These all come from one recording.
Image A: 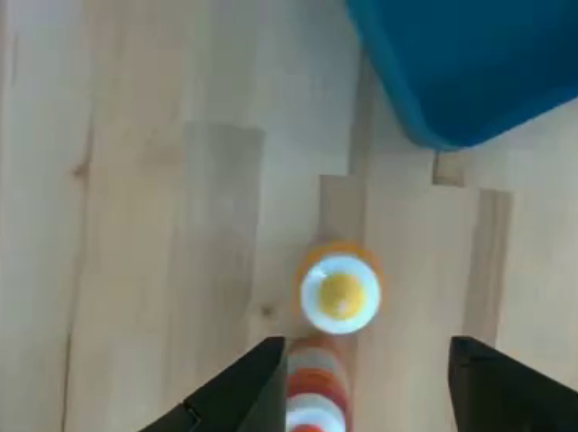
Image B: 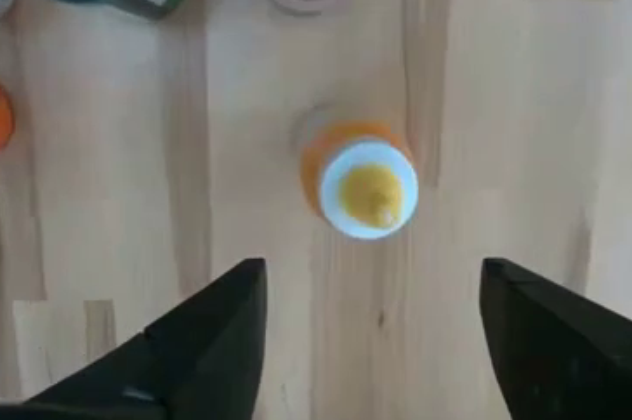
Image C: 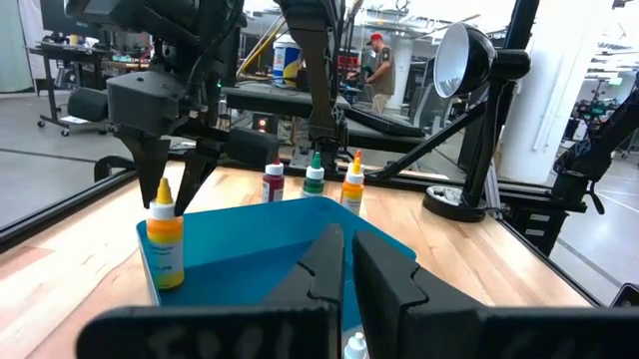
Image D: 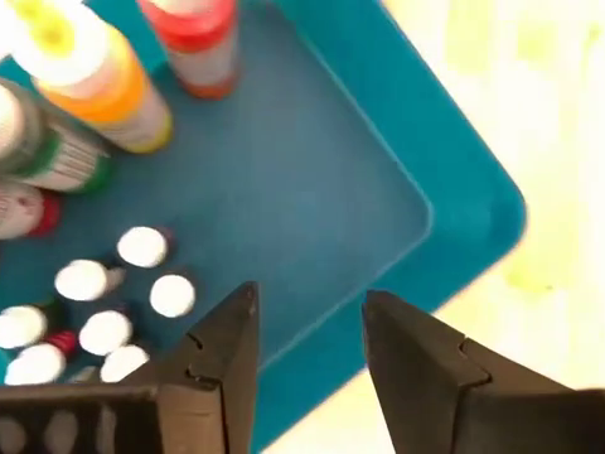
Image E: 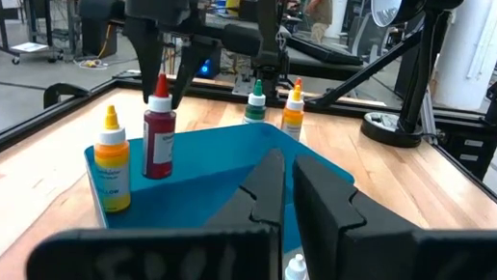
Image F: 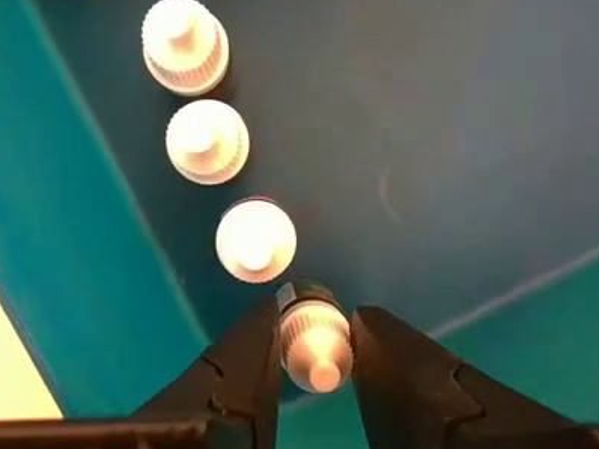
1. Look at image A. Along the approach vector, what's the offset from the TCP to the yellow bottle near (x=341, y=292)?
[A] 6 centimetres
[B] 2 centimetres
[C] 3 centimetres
A
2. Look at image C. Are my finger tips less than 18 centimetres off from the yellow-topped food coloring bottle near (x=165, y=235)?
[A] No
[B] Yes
A
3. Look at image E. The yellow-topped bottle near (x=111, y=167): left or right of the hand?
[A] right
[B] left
B
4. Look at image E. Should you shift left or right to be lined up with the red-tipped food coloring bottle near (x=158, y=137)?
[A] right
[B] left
B
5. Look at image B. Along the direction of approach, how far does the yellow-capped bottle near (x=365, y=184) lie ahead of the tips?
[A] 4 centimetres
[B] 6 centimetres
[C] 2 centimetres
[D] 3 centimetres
A
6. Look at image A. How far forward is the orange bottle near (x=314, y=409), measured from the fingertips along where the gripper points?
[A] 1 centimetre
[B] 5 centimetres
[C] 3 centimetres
B
